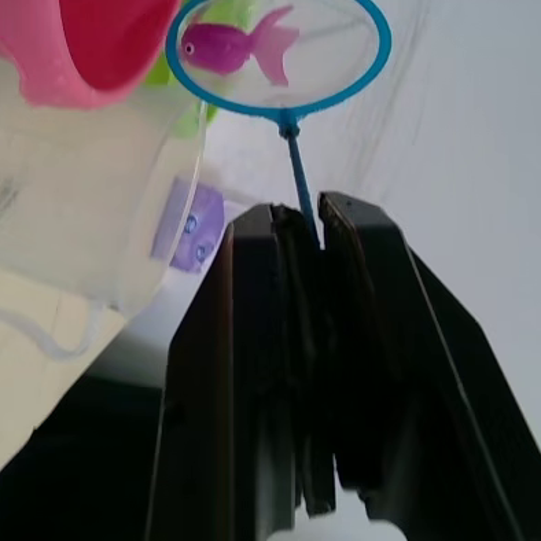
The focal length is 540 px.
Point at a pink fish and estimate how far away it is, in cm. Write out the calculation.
Pixel: (229, 45)
Edges: (188, 27), (289, 46)
Size in the image = sqrt((289 - 188)^2 + (46 - 27)^2) = 103 px
Real size ≈ 3.5 cm
Distance = focal length * real size / size in the image = 540 * 3.5 / 103 = 18.3 cm
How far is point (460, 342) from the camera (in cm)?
6.3
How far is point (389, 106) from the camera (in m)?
0.66
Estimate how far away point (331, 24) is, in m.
0.19
